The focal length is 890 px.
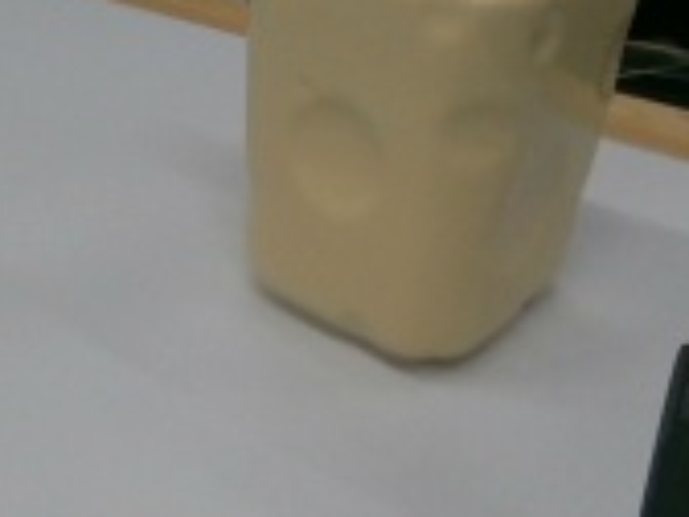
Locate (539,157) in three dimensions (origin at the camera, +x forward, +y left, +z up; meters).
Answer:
(0.242, -0.048, 0.025)

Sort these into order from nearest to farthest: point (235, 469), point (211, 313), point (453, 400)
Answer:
point (235, 469) < point (453, 400) < point (211, 313)

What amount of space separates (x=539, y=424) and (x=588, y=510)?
0.102 feet

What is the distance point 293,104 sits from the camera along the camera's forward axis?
0.242 metres

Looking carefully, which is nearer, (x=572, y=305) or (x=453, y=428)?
(x=453, y=428)

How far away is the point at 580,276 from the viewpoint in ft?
1.040

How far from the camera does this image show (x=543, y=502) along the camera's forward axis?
230 mm

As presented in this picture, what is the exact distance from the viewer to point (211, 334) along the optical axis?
27.6cm

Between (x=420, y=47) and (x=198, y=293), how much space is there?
11.8 cm

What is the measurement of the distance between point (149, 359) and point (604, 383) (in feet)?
0.436

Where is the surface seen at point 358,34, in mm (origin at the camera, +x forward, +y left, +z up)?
(221, -2, 52)

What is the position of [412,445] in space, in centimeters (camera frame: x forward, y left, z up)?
(24.3, -1.8, -5.0)

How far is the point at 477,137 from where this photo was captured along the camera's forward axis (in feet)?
0.728

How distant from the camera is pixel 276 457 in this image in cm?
23.4

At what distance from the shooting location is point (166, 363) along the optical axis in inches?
10.34

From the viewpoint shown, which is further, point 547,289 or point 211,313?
point 547,289

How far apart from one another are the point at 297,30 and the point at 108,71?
0.782 ft

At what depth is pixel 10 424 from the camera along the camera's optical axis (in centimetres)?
23.5

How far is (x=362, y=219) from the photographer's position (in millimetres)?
244

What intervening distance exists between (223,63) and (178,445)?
0.270 meters

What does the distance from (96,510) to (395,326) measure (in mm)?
97

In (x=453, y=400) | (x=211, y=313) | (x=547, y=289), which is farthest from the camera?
(x=547, y=289)
